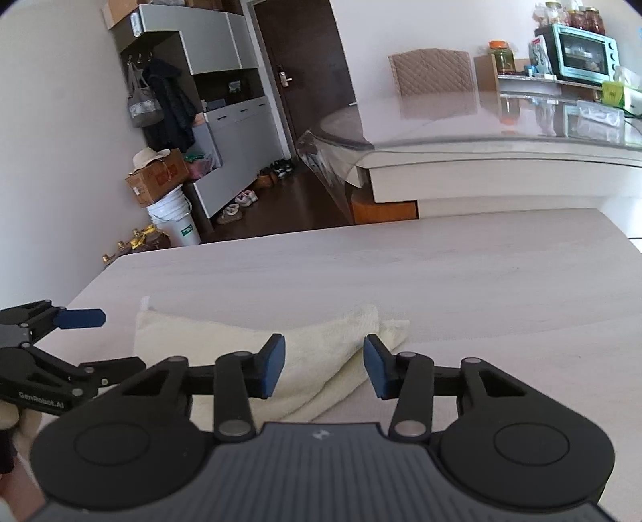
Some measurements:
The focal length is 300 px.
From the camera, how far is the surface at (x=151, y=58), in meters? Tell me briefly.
Estimated at 1.69m.

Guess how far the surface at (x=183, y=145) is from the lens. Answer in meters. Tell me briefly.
Around 2.04m.

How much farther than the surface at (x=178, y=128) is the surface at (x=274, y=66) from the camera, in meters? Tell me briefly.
By about 0.87m.

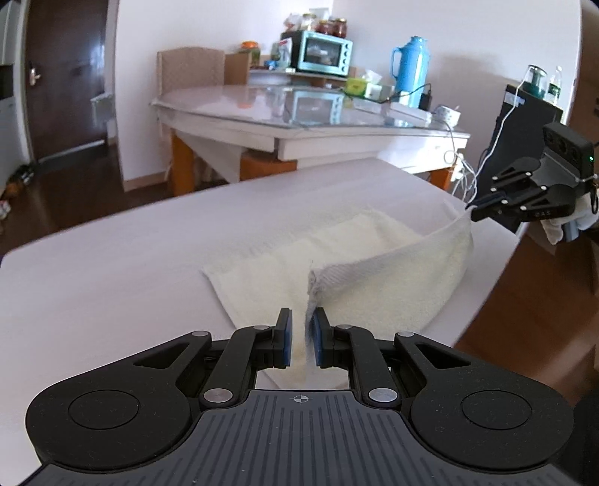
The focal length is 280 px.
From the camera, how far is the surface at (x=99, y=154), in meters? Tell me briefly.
Estimated at 2.20m.

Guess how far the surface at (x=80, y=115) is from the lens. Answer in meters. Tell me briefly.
Around 2.04m.

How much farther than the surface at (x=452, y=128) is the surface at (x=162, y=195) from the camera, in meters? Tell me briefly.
By about 0.78m.

